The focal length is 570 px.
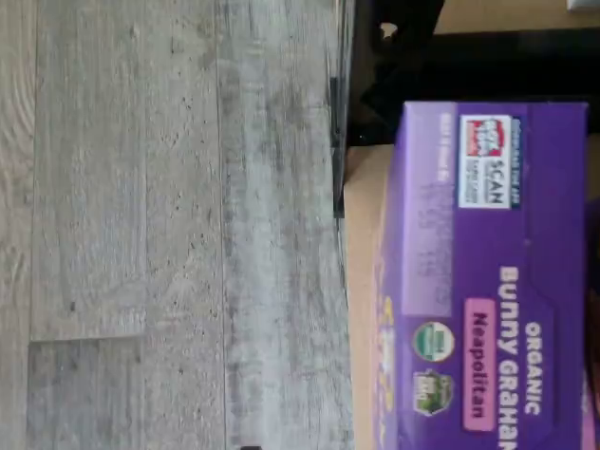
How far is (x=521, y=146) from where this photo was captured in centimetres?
14.7

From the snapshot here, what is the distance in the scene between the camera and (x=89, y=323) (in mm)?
419

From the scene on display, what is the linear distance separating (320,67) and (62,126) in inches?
8.03

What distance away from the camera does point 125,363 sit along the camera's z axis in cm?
41.2

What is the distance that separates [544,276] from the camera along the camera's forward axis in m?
0.141

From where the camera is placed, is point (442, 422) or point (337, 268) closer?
point (442, 422)

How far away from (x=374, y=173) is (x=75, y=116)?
24.3cm

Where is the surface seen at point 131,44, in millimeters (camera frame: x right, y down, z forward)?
(-132, -141, 456)

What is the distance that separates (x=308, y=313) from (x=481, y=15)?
23.0 centimetres

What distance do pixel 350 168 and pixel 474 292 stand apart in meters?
0.221

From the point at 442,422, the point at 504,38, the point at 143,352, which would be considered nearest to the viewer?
the point at 442,422

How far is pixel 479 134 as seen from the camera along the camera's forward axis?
0.489 ft

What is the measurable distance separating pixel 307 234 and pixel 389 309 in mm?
257

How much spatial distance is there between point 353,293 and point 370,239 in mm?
35

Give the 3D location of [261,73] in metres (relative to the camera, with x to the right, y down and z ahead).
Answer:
(-0.030, -0.117, 0.448)

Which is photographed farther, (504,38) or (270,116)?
(270,116)

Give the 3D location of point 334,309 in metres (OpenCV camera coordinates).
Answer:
(0.025, 0.062, 0.414)

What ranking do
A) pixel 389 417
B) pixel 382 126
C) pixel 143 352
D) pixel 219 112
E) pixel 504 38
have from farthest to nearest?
pixel 219 112
pixel 143 352
pixel 382 126
pixel 504 38
pixel 389 417

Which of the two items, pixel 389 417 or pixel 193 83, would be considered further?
pixel 193 83

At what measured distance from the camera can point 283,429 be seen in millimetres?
400

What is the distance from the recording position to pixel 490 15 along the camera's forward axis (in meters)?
0.367

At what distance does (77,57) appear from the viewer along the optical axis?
0.456 m

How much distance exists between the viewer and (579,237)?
14.3 centimetres
